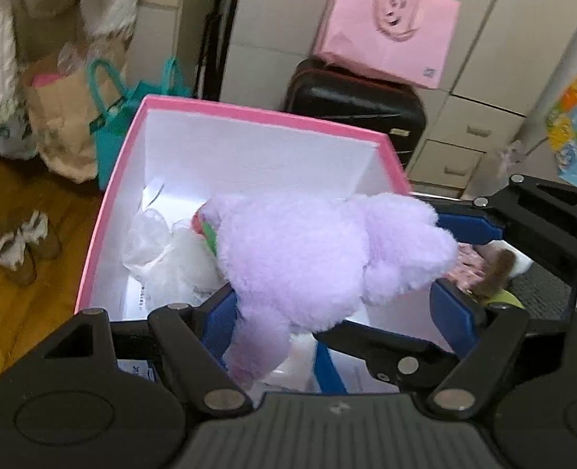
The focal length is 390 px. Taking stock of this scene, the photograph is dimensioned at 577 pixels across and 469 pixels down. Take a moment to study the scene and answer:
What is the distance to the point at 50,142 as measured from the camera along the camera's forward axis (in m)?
0.888

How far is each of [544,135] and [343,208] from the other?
1.278m

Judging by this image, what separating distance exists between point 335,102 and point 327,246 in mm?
817

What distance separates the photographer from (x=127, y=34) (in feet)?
3.279

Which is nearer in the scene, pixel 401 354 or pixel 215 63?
pixel 401 354

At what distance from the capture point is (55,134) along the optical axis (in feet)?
2.847

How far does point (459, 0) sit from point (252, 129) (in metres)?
0.922

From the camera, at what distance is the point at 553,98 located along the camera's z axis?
1.030 metres

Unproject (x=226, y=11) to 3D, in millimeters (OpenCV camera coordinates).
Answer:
(-175, -565, 883)

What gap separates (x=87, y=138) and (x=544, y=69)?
1.415 metres

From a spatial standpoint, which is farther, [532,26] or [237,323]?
[532,26]

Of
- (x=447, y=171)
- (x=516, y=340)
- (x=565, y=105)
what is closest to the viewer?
(x=516, y=340)

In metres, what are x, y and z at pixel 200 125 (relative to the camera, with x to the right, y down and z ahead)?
(-0.072, -0.085, 0.298)

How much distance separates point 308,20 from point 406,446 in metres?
1.055

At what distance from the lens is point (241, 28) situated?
3.080 feet

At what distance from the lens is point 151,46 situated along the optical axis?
1.076m

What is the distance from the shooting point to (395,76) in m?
0.887

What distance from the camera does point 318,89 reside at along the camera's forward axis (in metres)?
0.883

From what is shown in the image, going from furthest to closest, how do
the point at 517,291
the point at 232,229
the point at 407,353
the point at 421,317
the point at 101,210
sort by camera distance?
the point at 517,291, the point at 421,317, the point at 101,210, the point at 232,229, the point at 407,353

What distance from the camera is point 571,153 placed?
81.5cm

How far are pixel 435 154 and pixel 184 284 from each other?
121.4 centimetres

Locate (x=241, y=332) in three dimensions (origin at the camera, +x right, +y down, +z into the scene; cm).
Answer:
(-1.7, 3.4, 13.5)

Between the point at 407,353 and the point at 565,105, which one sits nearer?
the point at 407,353
